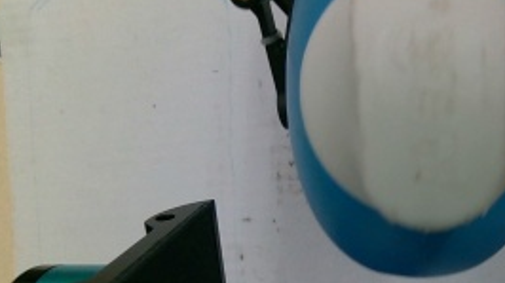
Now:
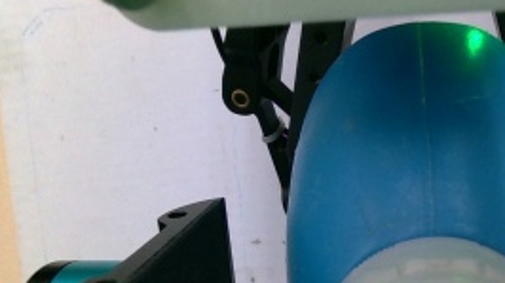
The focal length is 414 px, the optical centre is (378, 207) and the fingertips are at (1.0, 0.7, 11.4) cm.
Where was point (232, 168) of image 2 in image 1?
[227, 146]
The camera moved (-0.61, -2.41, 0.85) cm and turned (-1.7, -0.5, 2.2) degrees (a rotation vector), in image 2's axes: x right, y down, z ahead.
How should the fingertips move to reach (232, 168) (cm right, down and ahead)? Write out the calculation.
Match in image 1: (227, 146)
Lens distortion: small
Corrected for the turn = (227, 146) rotated by (1.7, 0.5, -2.2) degrees = (228, 139)
Disparity in y = 139 − 168 = -29 px
Pixels from centre = 139 − 207 = -68 px
Depth = (focal length × move down − pixels from centre × move ahead) / disparity = (414 × (-2.41) − (-68) × 0.85) / (-29) = (-997.74 − (-57.8)) / (-29) = -939.94 / (-29) = 32.4 cm
Right of the camera = (x − centre x) × depth / focal length = (232 − 378) × 32.4 / 414 = -11.4 cm
Down from the camera = (y − centre y) × depth / focal length = (168 − 207) × 32.4 / 414 = -3.1 cm
Offset = (right, down, depth) − fingertips = (-11.4, -3.1, 32.4) − (1.0, 0.7, 11.4) = (-12.4, -3.8, 21.0) cm
Between the fingers? no
